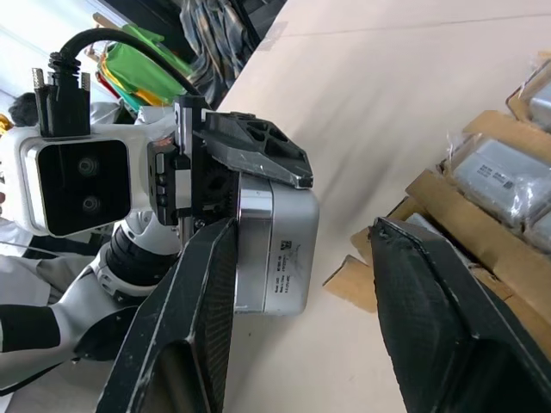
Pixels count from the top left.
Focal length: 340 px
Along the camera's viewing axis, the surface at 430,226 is 15.3 cm out.
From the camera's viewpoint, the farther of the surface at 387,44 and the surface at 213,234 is the surface at 387,44.
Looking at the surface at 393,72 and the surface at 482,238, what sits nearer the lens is the surface at 482,238.
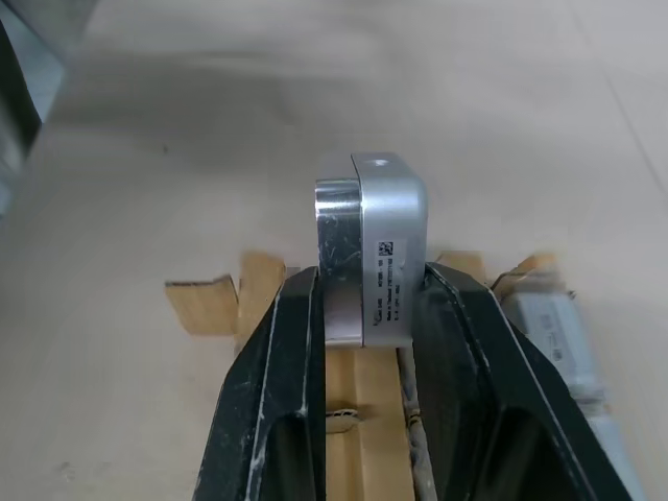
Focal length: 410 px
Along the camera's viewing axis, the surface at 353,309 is 9.2 cm out.
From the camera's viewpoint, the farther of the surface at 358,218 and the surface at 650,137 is the surface at 650,137.
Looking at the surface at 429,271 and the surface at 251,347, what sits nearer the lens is the surface at 251,347.
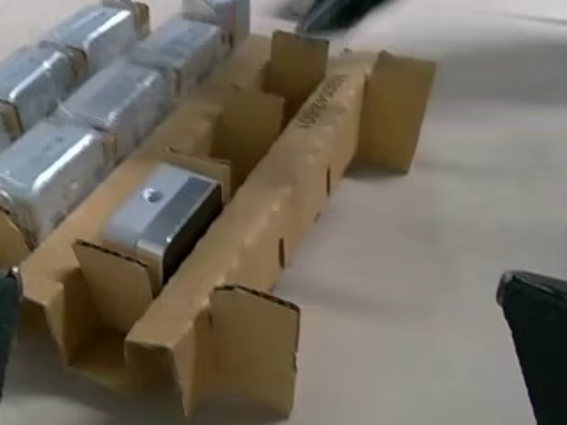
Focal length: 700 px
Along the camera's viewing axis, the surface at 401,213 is 28.3 cm out.
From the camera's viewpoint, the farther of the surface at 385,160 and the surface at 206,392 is the surface at 385,160.
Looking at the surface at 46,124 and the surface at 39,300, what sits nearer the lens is the surface at 39,300.
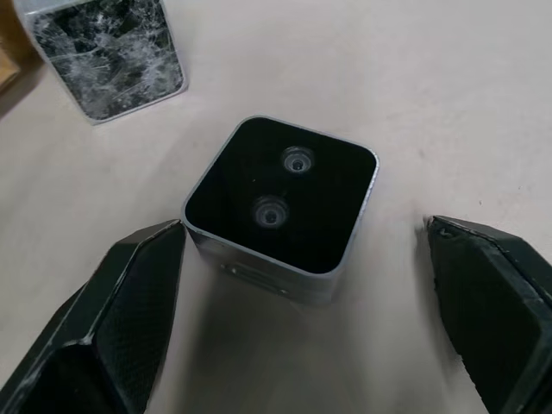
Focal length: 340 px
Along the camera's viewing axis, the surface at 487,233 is 7.5 cm out.
